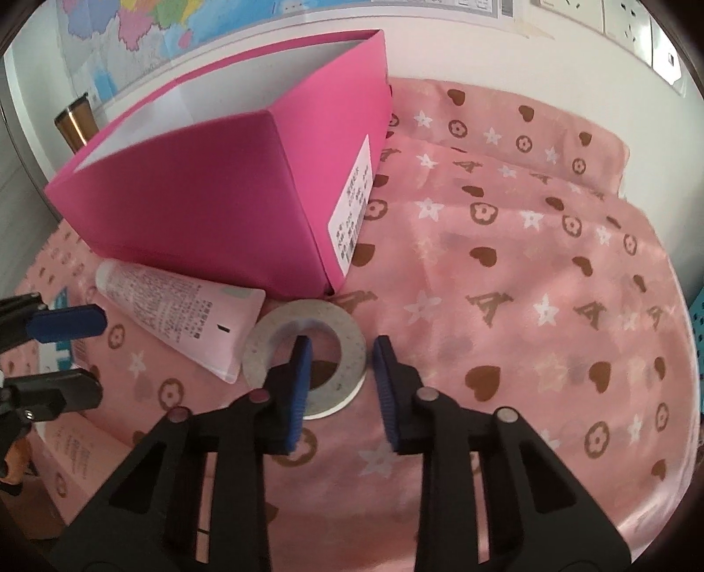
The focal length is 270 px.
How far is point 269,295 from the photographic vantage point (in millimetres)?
147

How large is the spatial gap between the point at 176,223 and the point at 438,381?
0.142 m

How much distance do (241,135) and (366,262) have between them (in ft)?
0.350

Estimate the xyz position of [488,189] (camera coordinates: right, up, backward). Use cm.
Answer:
(11.9, 7.0, -18.9)

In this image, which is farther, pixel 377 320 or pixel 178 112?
pixel 178 112

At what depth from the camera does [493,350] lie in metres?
0.113

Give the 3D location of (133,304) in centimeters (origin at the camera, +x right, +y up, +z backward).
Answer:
(-13.2, -1.8, -13.4)

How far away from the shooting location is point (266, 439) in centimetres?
6.4

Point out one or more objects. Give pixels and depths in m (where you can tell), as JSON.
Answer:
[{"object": "white tape roll", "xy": [279, 336], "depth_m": 0.129}, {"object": "bronze tumbler", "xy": [76, 121]}, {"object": "pink box", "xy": [210, 206], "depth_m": 0.094}]

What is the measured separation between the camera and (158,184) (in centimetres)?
8.9

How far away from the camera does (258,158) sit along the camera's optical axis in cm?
7.0

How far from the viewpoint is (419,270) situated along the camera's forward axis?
14.6 centimetres

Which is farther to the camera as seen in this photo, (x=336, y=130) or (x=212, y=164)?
(x=336, y=130)

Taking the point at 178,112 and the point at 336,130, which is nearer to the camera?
the point at 336,130

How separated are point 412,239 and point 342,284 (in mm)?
52

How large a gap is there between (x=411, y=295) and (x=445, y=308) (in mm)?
19

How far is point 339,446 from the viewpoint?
0.099 metres

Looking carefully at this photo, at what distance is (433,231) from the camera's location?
162 millimetres
